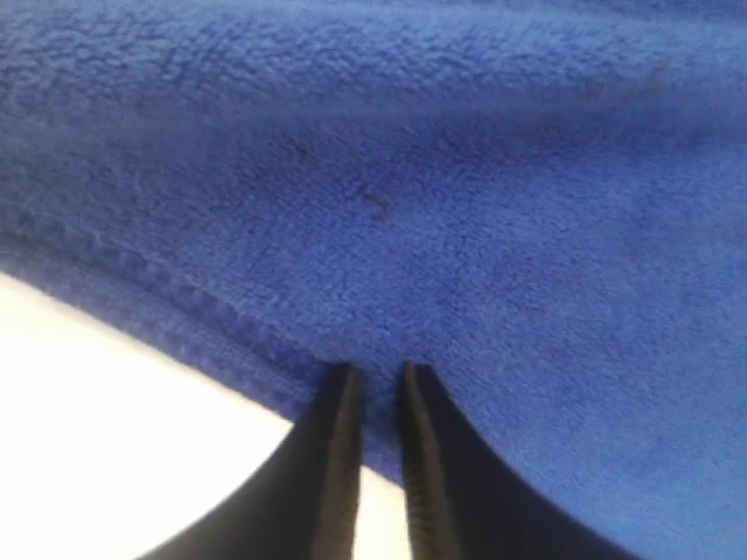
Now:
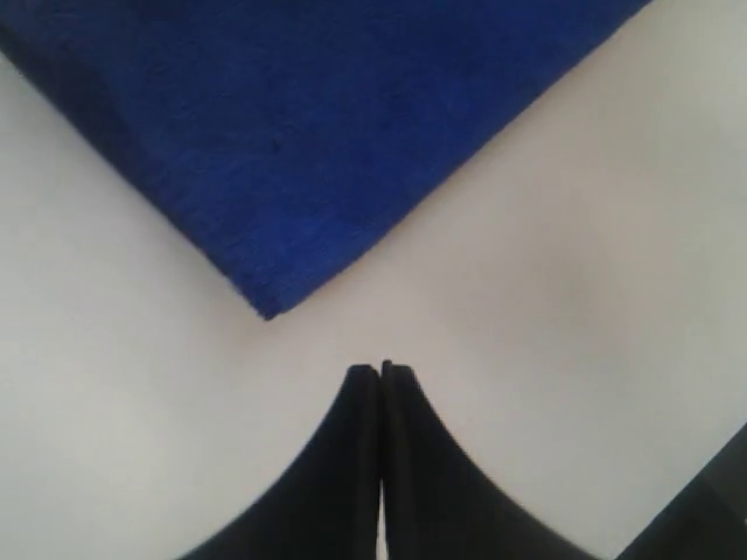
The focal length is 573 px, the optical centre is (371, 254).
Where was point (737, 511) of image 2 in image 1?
out of view
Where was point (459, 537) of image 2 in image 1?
on the gripper
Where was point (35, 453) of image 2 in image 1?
out of view
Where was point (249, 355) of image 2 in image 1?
out of view
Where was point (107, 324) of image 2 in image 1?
out of view
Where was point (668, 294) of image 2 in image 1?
out of view
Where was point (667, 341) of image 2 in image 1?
out of view
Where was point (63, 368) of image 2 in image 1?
out of view
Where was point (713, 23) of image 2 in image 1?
out of view
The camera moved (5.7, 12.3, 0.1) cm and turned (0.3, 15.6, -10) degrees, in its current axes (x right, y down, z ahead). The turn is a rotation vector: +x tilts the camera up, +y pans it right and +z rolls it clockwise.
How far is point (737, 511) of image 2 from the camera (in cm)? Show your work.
In image 1: out of view, so can't triangulate
Estimated depth ≈ 33.0 cm
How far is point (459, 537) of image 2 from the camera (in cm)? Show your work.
In image 1: it moves with the camera, so can't triangulate
Estimated depth ≈ 6.2 cm
